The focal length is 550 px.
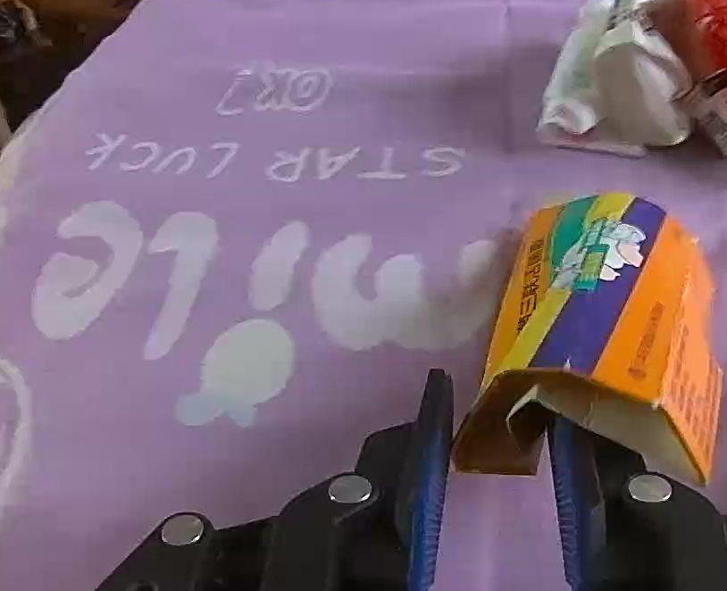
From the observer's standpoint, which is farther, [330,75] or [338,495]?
[330,75]

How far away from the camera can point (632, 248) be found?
0.12 metres

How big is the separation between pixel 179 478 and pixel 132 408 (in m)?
0.03

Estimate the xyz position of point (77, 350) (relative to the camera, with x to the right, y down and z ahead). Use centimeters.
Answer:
(-10.9, 2.2, 18.6)

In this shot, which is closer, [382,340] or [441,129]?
[382,340]

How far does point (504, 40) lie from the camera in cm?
27.1

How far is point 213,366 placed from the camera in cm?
17.5

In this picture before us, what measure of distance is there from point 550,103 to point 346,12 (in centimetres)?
16.6

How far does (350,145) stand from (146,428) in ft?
0.46

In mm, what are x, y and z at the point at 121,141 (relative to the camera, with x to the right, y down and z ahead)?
(-128, -74, 257)

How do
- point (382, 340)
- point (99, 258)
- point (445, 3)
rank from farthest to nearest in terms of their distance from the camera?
point (445, 3) > point (99, 258) > point (382, 340)

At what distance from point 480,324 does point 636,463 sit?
92 millimetres

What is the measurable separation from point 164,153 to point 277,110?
5.9 centimetres

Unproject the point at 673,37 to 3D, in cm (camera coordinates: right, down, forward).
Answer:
(12.4, -10.7, 18.2)

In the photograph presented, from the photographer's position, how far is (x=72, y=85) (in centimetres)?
30.5

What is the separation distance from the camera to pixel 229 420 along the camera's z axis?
0.16 m

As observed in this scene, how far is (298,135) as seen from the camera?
0.24 meters

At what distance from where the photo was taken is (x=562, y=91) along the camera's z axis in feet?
0.68

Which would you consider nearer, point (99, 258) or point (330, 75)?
point (99, 258)

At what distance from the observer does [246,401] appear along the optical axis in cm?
16.6

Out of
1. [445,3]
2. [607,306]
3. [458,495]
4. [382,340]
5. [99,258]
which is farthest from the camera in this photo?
[445,3]

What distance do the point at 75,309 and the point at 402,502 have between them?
0.17 metres

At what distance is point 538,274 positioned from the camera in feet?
0.43
